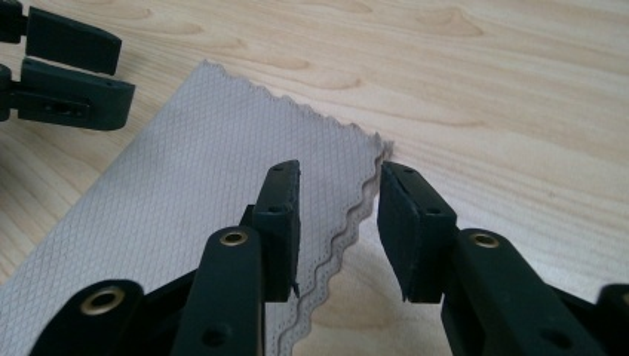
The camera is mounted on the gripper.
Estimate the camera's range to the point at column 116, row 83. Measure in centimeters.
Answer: 14.2 cm
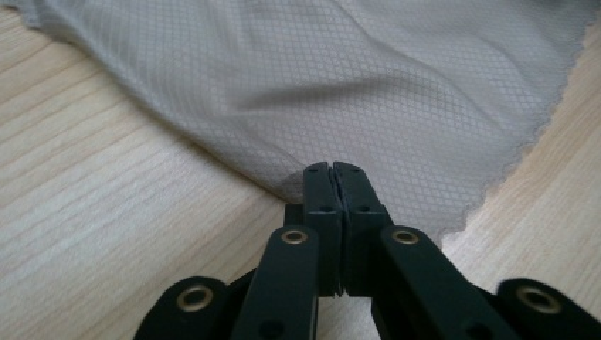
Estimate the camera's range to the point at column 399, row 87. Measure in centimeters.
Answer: 13.5 cm
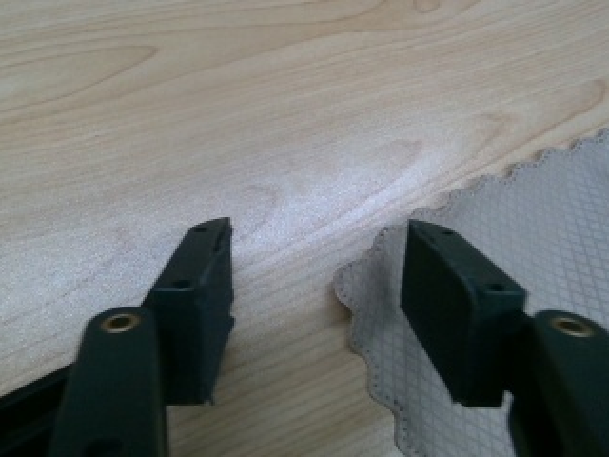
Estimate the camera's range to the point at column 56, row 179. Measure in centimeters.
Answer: 11.3 cm
